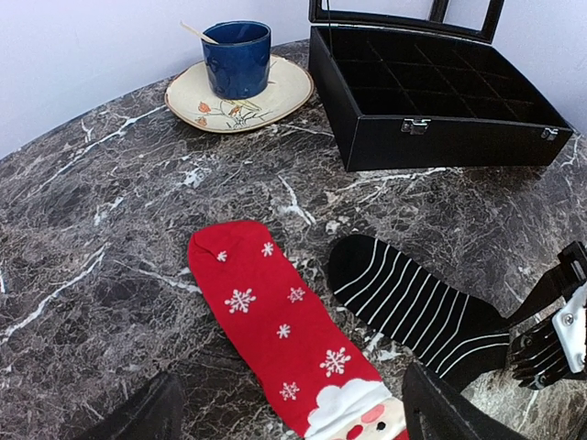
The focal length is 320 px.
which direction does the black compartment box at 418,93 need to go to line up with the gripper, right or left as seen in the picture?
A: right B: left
B: left
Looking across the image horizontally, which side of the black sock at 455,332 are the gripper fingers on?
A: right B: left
B: left
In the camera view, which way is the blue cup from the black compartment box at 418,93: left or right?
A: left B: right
A: left
